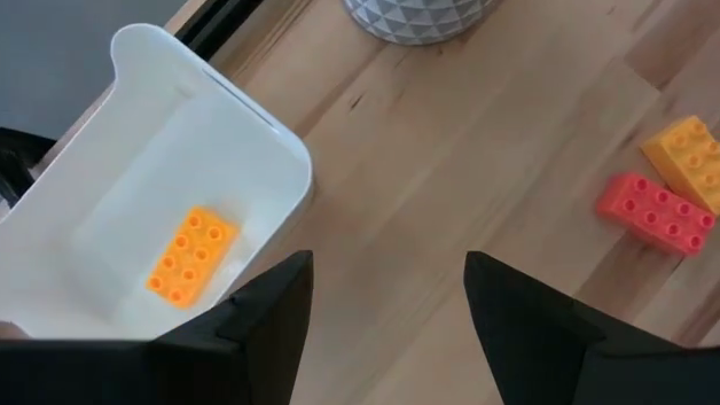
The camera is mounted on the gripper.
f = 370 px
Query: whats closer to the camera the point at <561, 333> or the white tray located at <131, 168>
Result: Looks like the point at <561, 333>.
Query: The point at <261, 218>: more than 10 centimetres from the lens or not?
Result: Yes.
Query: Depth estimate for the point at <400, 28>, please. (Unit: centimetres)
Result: The camera is 25.2 centimetres from the point at <400, 28>.
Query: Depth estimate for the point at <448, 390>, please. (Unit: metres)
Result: 0.259 metres.
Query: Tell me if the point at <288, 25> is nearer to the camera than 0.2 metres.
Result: No.
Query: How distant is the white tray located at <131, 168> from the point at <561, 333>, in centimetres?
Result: About 29.7 centimetres, straight-line.
